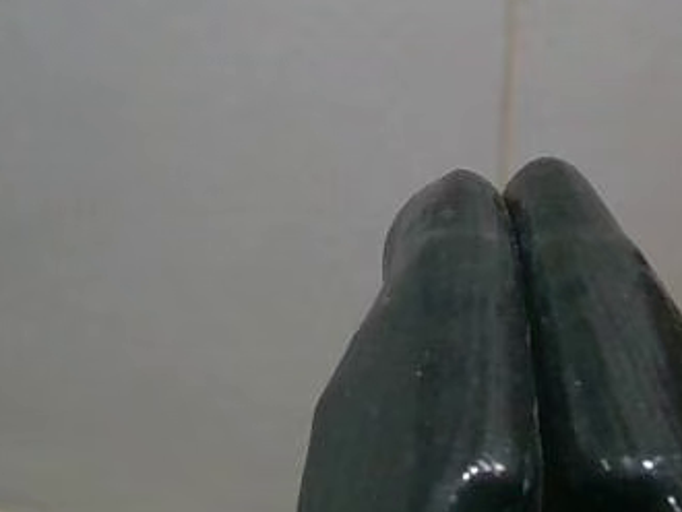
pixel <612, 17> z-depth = 583 mm.
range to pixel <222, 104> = 714 mm.
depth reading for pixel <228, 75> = 699 mm.
